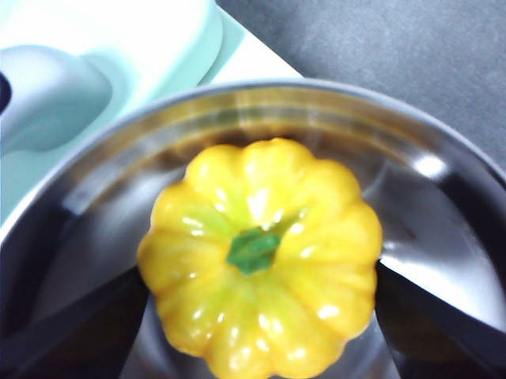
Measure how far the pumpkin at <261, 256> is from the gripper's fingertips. 18 millimeters
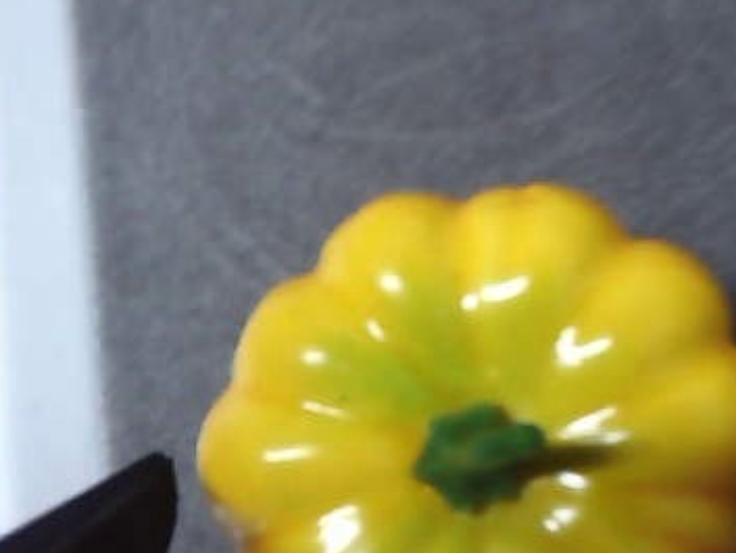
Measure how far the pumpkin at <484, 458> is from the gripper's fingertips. 16 millimeters
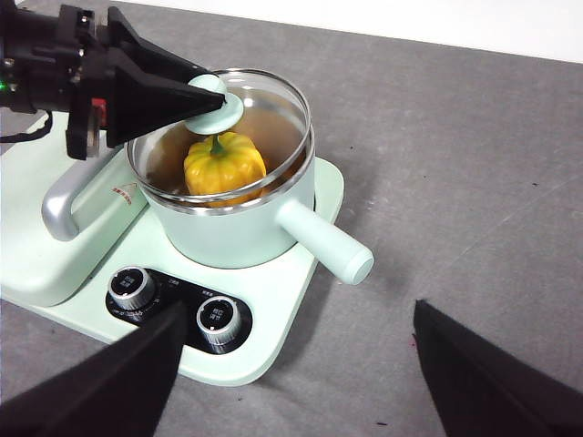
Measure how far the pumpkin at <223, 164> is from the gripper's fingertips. 282 millimeters
